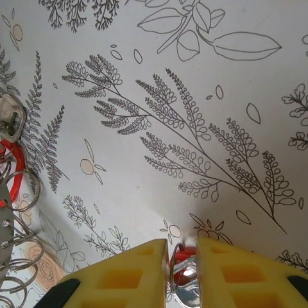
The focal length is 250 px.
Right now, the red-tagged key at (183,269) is 1.9 centimeters from the gripper tips.
